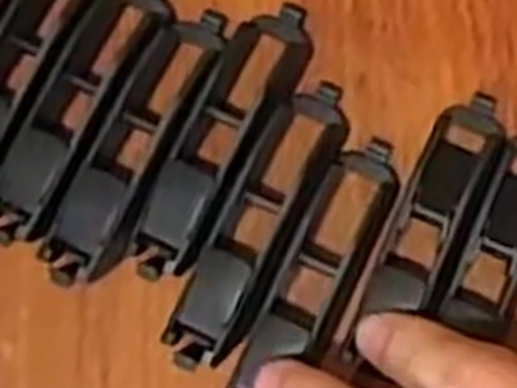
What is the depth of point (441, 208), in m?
0.31
